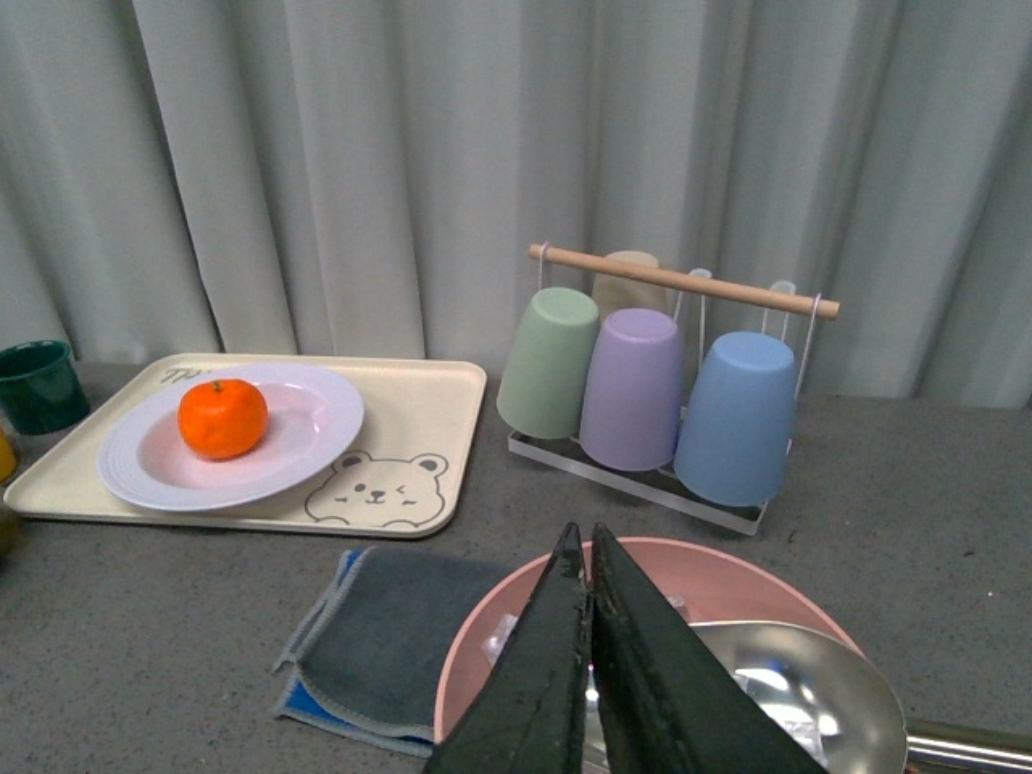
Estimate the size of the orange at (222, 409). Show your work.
True size ≈ 7.0 cm
Opposite edges: (222, 379), (222, 458)
Size in pixels = 458 − 379 = 79 px
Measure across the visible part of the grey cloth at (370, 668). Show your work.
True size ≈ 12.6 cm
Opposite edges: (342, 733), (422, 552)
Size in pixels = √((422 − 342)² + (733 − 552)²) = 198 px
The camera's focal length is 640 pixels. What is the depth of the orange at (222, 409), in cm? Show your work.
Distance = focal length × true size / size in pixels = 640 × 7.0 / 79 = 56.7 cm
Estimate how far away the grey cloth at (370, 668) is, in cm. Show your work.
Distance = focal length × true size / size in pixels = 640 × 12.6 / 198 = 40.7 cm
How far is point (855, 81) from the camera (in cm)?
54.1
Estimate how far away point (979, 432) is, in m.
0.622
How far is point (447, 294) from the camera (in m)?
0.679
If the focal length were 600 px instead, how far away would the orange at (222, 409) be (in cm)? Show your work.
Distance = focal length × true size / size in pixels = 600 × 7.0 / 79 = 53.2 cm
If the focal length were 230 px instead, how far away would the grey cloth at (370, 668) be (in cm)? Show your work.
Distance = focal length × true size / size in pixels = 230 × 12.6 / 198 = 14.6 cm
